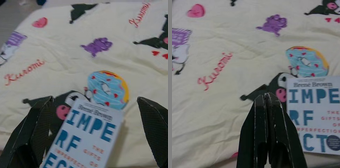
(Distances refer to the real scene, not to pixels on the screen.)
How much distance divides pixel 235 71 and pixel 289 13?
1.062 ft

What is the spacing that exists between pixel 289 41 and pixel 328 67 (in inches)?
5.96

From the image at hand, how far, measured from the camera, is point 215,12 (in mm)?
545

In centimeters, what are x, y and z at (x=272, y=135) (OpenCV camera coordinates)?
(0.8, 2.6, 7.2)

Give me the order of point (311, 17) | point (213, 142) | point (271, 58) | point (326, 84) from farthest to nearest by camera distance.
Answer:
point (311, 17)
point (271, 58)
point (326, 84)
point (213, 142)

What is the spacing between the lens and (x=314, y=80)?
40.3 centimetres

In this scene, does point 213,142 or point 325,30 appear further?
point 325,30

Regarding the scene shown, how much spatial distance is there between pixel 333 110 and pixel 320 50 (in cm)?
20.9

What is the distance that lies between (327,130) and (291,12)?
1.430 feet

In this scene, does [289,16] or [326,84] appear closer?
[326,84]

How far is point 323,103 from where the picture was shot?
1.244 feet

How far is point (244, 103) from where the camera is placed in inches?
14.75

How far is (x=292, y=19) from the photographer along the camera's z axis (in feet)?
1.764

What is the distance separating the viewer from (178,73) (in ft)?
1.414

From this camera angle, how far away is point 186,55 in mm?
455

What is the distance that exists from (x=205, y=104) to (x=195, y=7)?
40.8 cm

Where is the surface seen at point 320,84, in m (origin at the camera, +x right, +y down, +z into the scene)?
(0.177, 0.002, 0.395)

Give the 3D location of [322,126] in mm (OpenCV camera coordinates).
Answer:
(166, 106, 361)

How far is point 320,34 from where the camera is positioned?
1.664 feet

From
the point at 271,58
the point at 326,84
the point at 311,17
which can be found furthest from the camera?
the point at 311,17

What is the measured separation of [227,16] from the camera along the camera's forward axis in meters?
0.539

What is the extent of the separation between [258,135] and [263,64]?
38.2 cm
